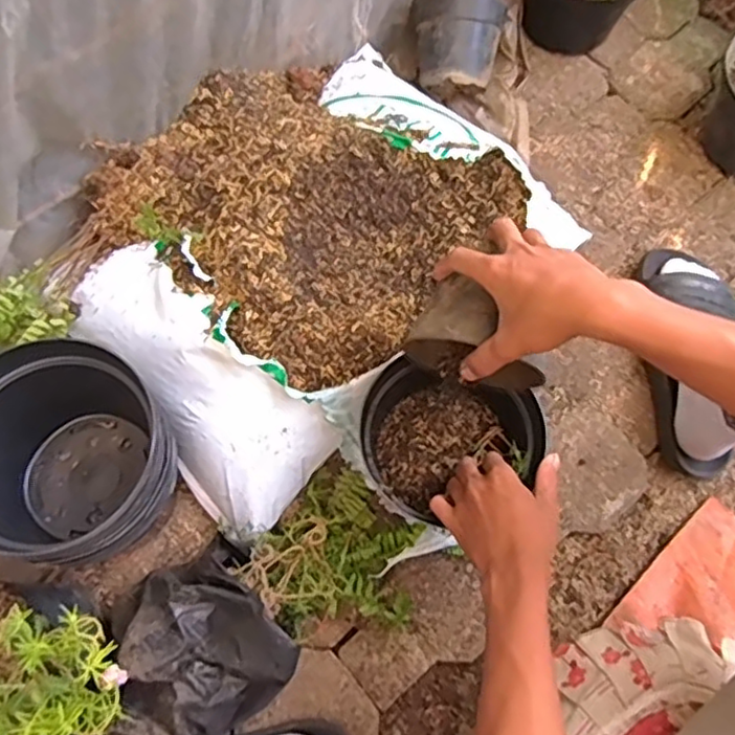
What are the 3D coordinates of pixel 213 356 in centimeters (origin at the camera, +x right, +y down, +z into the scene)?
(-14.7, -1.0, 65.2)

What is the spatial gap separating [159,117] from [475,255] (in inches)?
16.70

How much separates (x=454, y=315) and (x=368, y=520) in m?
0.267

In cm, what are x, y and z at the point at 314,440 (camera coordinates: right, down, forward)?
(-5.3, 7.3, 68.9)

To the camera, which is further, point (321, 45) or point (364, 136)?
point (321, 45)

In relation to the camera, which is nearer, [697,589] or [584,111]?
[697,589]

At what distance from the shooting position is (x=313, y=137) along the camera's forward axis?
695 mm

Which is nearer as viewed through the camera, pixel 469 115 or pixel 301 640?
pixel 301 640

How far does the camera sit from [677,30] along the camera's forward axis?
0.981 meters

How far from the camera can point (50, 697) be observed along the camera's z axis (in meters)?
0.502

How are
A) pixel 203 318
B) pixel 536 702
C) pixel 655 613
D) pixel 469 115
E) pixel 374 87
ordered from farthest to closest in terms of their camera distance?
pixel 469 115 > pixel 374 87 > pixel 655 613 > pixel 203 318 > pixel 536 702

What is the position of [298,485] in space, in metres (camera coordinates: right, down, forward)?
(-0.070, 0.119, 0.695)

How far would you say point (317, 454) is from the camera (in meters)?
0.697

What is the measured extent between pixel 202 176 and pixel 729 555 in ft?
2.285

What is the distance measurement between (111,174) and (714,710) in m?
0.723

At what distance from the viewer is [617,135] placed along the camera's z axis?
92.0cm

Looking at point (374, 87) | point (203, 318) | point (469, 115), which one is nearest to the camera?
point (203, 318)

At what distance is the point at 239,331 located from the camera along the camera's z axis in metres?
0.658

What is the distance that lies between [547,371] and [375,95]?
1.249 feet

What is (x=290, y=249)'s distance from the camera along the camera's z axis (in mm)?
678

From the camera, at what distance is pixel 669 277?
2.602 ft

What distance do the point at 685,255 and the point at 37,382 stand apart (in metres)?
0.728

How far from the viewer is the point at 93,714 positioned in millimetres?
519
